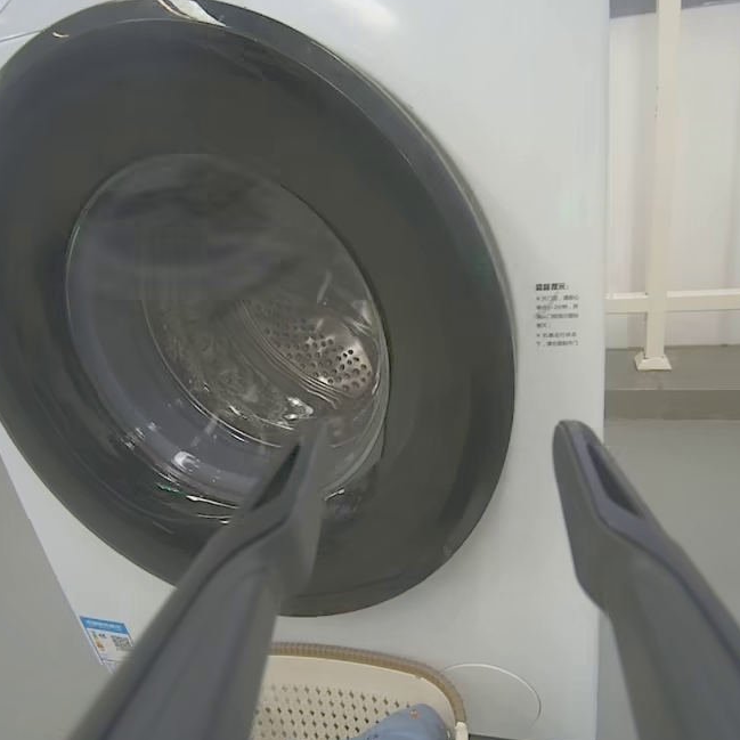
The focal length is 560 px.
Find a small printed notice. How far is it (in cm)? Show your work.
Pixel: (555, 298)
Endpoints: (556, 282), (556, 348)
Apparent size = 348 - 282 = 66 px
Actual size ≈ 4.5 cm
Distance from the camera = focal length * actual size / apparent size = 560 * 4.5 / 66 = 38.2 cm
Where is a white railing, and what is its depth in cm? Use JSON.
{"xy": [657, 301], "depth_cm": 114.1}
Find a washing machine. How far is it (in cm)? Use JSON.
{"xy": [241, 138], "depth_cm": 34.6}
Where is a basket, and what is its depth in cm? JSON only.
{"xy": [332, 689], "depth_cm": 52.6}
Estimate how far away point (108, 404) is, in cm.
48.6
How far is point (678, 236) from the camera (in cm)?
113.8
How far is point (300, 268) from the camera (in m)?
0.424
